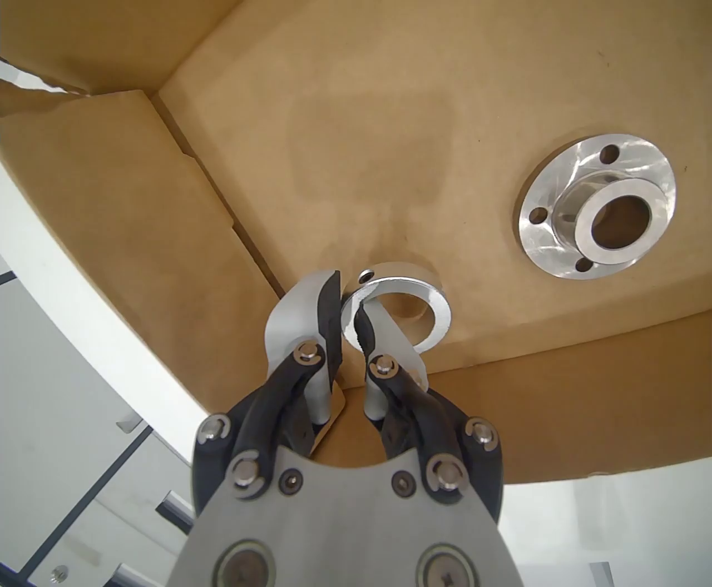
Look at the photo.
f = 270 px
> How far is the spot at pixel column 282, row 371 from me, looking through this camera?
approx. 81 mm
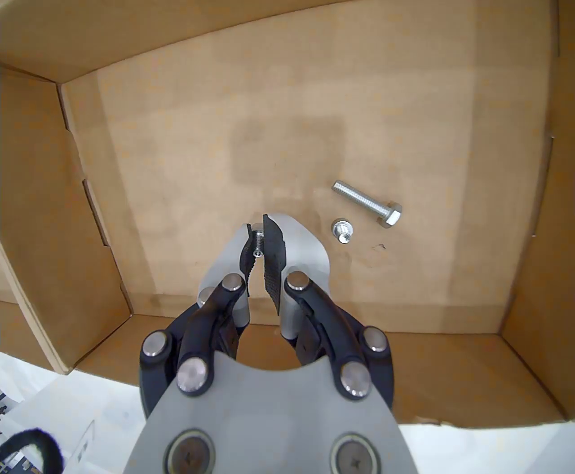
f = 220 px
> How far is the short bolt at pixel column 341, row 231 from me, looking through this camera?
approx. 132 mm
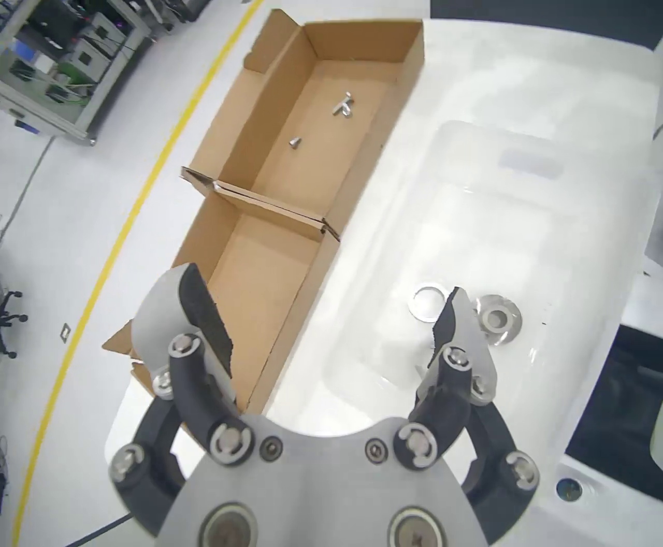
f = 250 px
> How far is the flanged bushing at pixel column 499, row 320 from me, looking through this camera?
approx. 260 mm
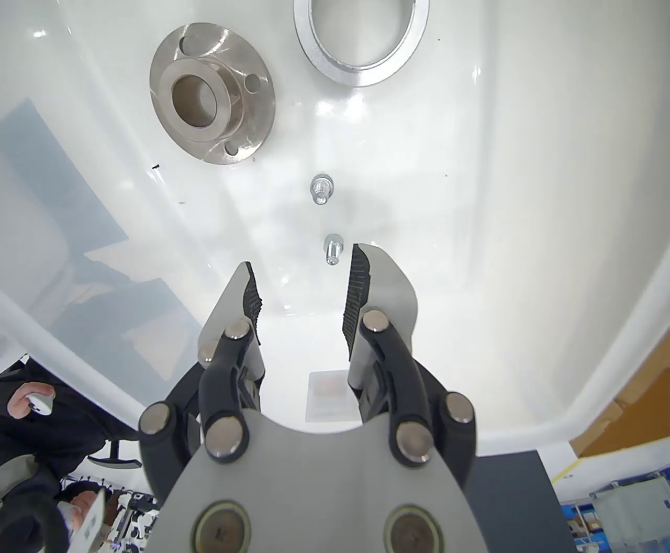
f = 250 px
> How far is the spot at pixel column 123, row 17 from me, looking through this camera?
approx. 96 mm
